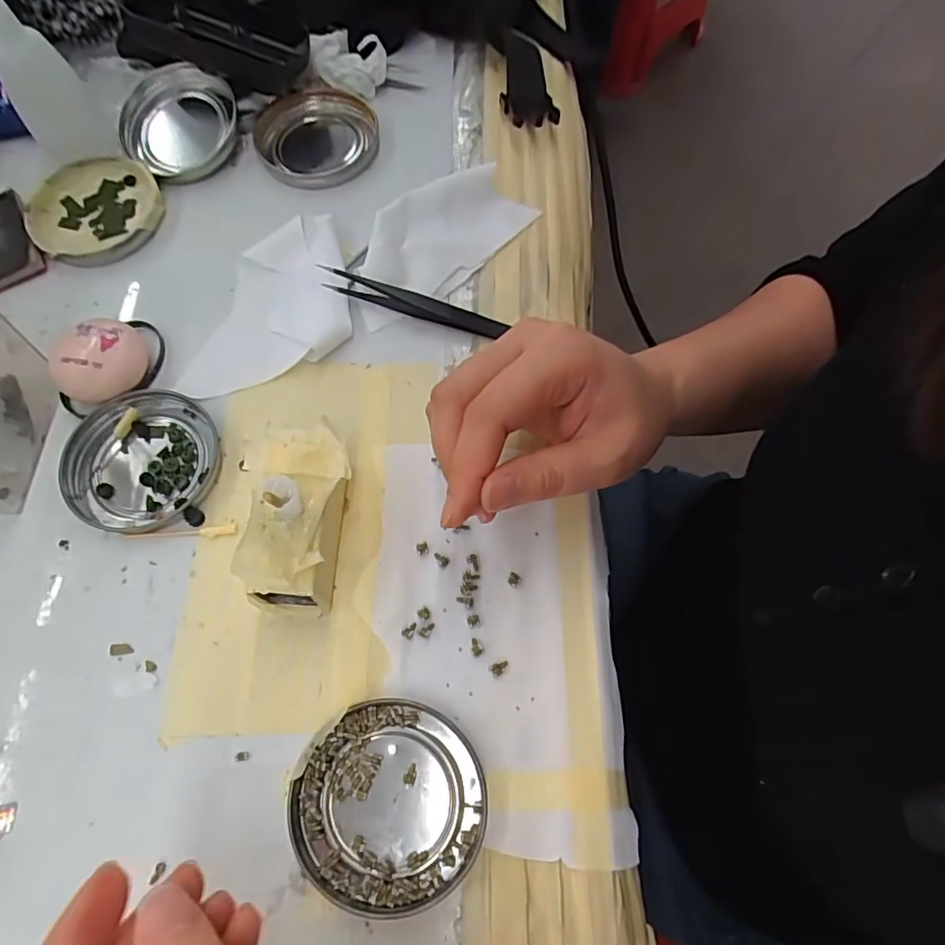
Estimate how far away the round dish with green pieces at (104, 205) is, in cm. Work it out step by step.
Opposite edges: (25, 210), (165, 210)
Physical size ≈ 8.7 cm
Apparent size = 165 - 25 = 140 px
Focal length ≈ 550 px
Distance from the camera = focal length · physical size / apparent size = 550 · 8.7 / 140 = 34.2 cm
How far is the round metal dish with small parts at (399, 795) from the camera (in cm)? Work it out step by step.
Opposite edges: (386, 698), (386, 919)
Physical size ≈ 9.2 cm
Apparent size = 919 - 698 = 221 px
Distance from the camera = focal length · physical size / apparent size = 550 · 9.2 / 221 = 22.9 cm
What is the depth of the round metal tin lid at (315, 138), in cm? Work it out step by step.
Opposite edges: (252, 138), (379, 138)
Physical size ≈ 8.3 cm
Apparent size = 379 - 252 = 127 px
Distance from the camera = focal length · physical size / apparent size = 550 · 8.3 / 127 = 35.9 cm
